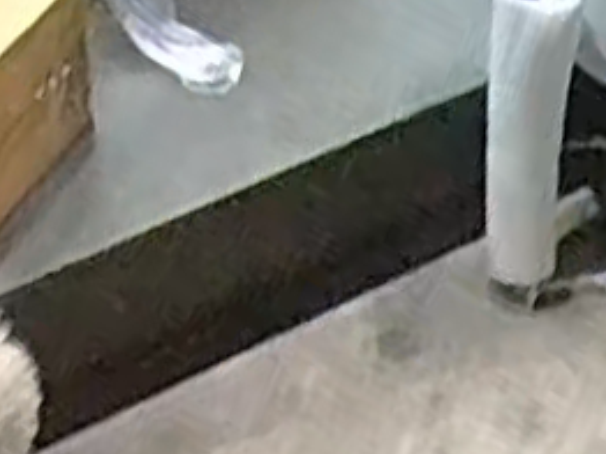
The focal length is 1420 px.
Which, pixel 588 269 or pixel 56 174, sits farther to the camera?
pixel 588 269

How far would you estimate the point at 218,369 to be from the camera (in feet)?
3.668

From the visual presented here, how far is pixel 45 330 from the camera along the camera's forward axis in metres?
1.020

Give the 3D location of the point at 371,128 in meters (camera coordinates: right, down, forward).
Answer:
(0.054, -0.079, 1.134)

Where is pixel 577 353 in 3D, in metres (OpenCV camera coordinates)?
(0.212, 0.097, 1.131)

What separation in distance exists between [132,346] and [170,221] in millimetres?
99

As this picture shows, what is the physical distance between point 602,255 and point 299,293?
0.254m

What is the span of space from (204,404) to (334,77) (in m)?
0.276

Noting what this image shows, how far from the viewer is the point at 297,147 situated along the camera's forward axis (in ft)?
3.640

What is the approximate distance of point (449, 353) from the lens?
1.127 meters

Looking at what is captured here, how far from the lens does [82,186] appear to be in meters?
1.044

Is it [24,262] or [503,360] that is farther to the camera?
[503,360]

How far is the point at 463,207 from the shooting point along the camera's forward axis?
1185 millimetres

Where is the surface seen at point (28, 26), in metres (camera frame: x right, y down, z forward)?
(-0.182, -0.133, 0.926)

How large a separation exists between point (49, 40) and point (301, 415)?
1.129 feet

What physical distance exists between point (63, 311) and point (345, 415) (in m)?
0.229

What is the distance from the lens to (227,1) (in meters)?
1.148

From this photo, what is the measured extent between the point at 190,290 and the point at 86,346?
0.095m

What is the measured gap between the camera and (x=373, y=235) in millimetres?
1158

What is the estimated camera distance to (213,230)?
3.577 feet
